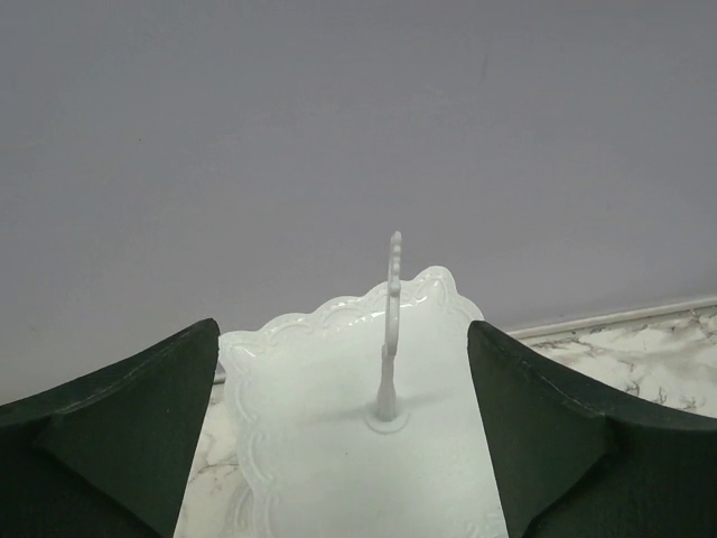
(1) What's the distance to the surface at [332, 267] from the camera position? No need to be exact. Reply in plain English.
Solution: The surface at [332, 267] lies at roughly 44 centimeters from the camera.
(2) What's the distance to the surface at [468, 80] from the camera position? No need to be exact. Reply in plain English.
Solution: The surface at [468, 80] lies at roughly 32 centimeters from the camera.
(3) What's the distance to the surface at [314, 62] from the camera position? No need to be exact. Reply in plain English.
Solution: The surface at [314, 62] lies at roughly 30 centimeters from the camera.
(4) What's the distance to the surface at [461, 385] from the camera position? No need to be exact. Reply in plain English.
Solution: The surface at [461, 385] lies at roughly 23 centimeters from the camera.
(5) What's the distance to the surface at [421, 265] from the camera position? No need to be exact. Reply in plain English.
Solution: The surface at [421, 265] lies at roughly 45 centimeters from the camera.
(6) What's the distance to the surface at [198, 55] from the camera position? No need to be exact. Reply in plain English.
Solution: The surface at [198, 55] lies at roughly 28 centimeters from the camera.
